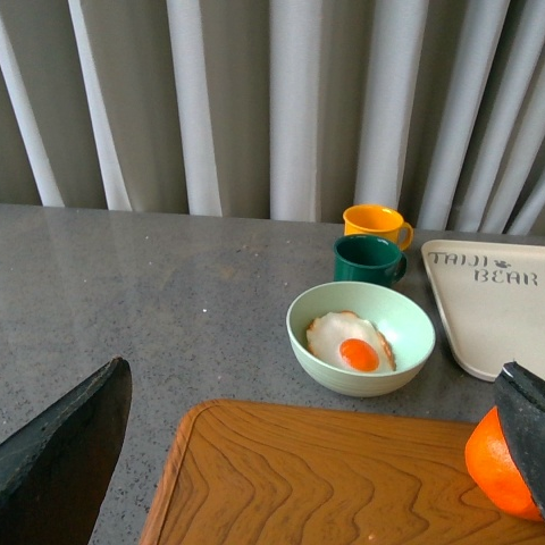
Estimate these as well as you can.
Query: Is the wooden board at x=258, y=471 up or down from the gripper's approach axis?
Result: down
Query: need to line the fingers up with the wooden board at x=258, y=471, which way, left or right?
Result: left
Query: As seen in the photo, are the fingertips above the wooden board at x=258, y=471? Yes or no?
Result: yes
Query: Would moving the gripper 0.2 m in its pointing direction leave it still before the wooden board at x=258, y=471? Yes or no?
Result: no
